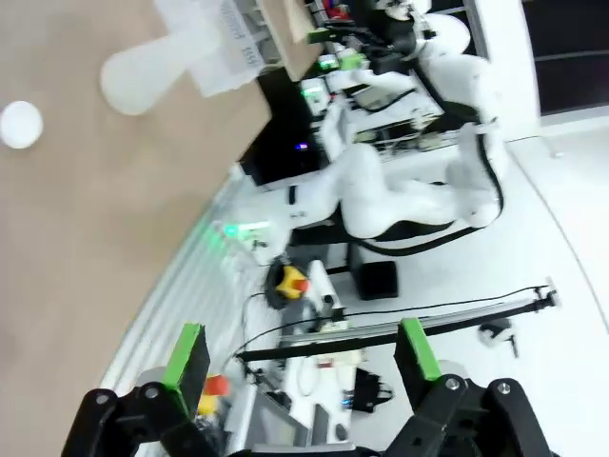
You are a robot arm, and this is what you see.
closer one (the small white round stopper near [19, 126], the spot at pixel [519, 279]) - the small white round stopper near [19, 126]
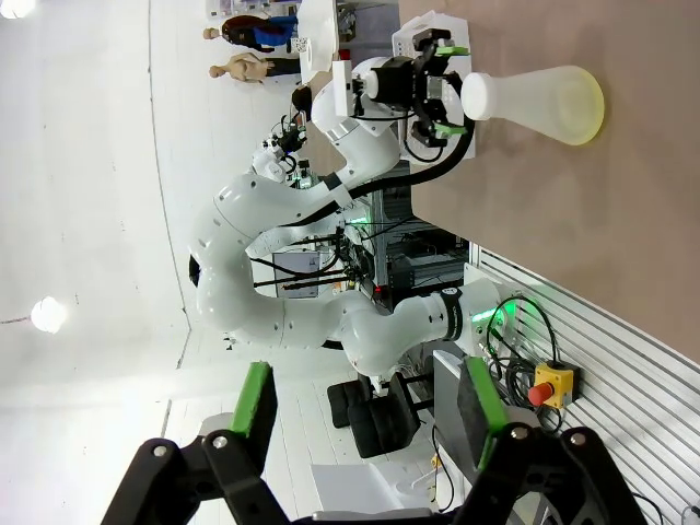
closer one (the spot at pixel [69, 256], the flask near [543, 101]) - the flask near [543, 101]
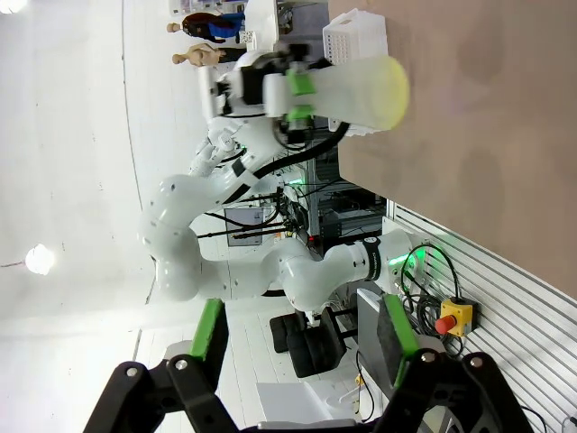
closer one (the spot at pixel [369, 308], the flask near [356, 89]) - the flask near [356, 89]
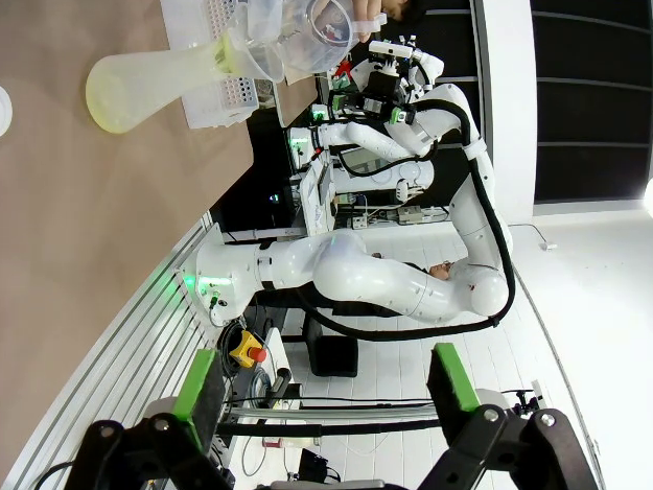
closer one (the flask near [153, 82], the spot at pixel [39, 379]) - the spot at pixel [39, 379]
